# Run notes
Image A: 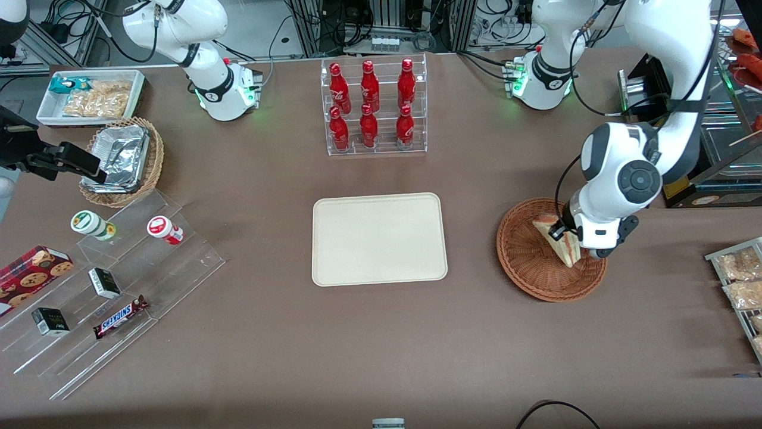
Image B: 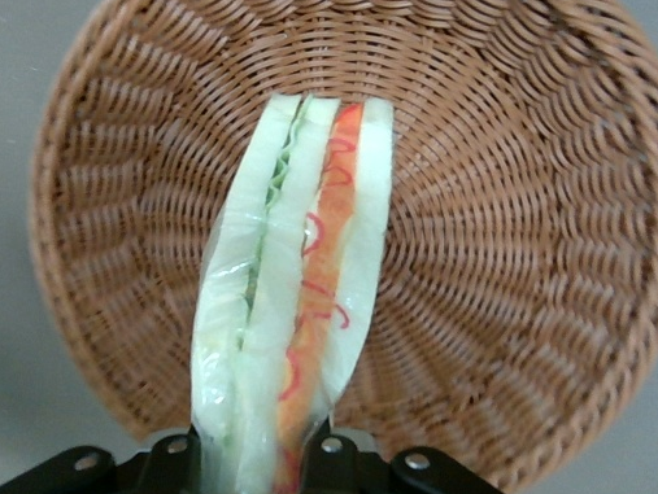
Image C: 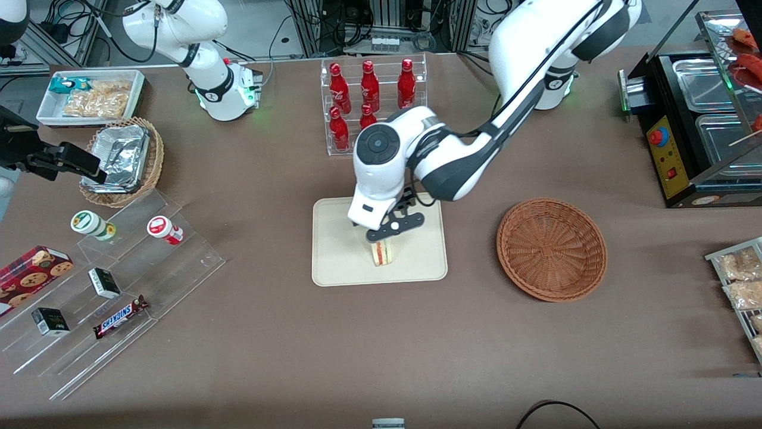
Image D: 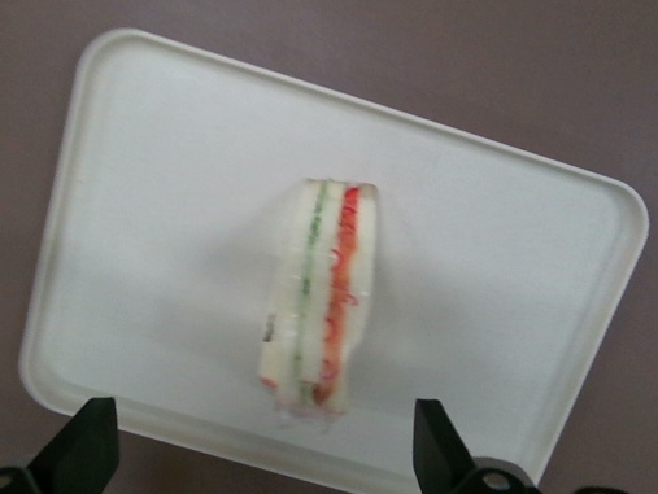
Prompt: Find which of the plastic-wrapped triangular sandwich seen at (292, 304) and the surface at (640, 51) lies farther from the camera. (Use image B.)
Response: the surface at (640, 51)

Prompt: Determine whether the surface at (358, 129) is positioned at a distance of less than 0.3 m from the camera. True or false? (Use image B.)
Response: true

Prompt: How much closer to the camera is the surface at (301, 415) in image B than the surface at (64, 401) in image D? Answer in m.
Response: 0.220 m

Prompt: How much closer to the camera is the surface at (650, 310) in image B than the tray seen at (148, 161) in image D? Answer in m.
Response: 0.109 m

